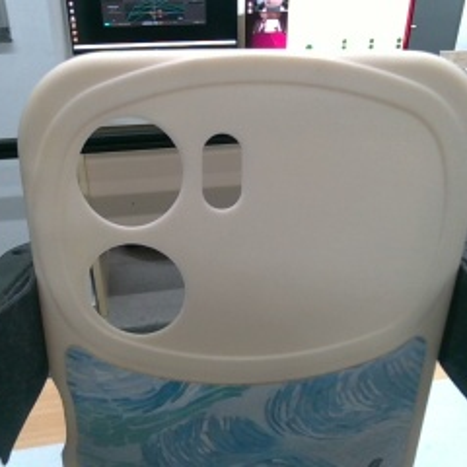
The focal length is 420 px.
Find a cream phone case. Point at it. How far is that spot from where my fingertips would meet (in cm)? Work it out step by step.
Where the fingertips would meet: at (233, 260), depth ≈ 11.4 cm
Cream phone case: at (290, 242), depth ≈ 7.3 cm
Ahead = object depth - fingertip depth = 7.3 - 11.4 = -4.1 cm
Right of the fingertips ≈ 0.7 cm
Down from the fingertips ≈ -0.6 cm
Distance = √(ahead² + right² + down²) = √((-4.1)² + 0.7² + (-0.6)²) = 4.2 cm
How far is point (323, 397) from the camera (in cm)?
7.9
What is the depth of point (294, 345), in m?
0.077
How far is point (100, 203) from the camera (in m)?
1.356
